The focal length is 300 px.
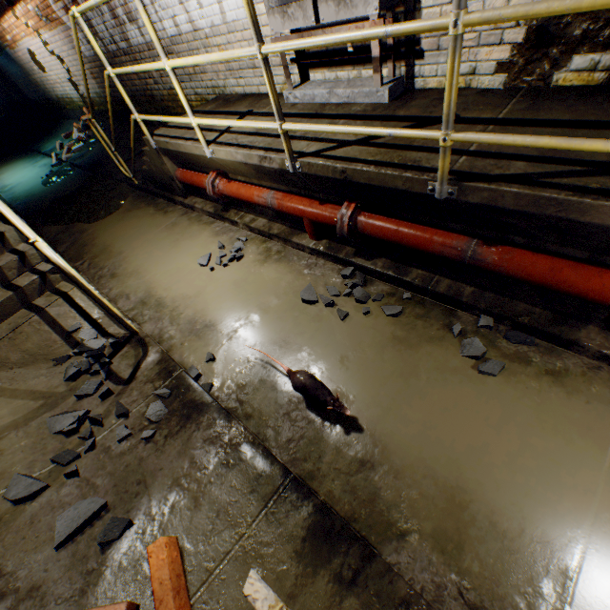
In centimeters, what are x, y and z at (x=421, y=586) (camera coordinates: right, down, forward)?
(55, 133, 144)

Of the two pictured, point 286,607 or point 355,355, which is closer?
point 286,607

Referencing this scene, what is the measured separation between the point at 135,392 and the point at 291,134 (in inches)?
103

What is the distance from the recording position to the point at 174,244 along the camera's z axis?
4031 millimetres

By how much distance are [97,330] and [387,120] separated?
3233mm

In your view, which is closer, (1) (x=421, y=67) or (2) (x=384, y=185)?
(2) (x=384, y=185)

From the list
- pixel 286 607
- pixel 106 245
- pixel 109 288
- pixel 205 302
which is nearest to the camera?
pixel 286 607

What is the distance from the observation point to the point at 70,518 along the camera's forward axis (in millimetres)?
1703

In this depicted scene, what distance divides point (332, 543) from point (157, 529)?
966 mm

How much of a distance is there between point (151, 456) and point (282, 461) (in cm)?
87

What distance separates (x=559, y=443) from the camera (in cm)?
167

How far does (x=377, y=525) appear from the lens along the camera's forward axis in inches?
64.1

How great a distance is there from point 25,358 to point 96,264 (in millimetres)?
1832

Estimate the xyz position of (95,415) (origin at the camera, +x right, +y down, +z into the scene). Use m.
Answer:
(-1.54, 0.81, 2.25)

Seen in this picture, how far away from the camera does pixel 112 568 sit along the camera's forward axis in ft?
5.07

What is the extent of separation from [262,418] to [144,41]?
6149 millimetres

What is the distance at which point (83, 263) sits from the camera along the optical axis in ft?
14.1

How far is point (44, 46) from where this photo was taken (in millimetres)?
7289

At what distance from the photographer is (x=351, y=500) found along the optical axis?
173cm

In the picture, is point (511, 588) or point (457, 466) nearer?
point (511, 588)

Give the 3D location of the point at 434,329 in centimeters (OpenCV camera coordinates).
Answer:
(98, 18, 230)

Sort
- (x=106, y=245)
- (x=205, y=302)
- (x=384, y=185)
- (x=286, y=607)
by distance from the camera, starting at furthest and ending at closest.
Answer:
1. (x=106, y=245)
2. (x=205, y=302)
3. (x=384, y=185)
4. (x=286, y=607)

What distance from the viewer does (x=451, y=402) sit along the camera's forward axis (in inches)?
76.3
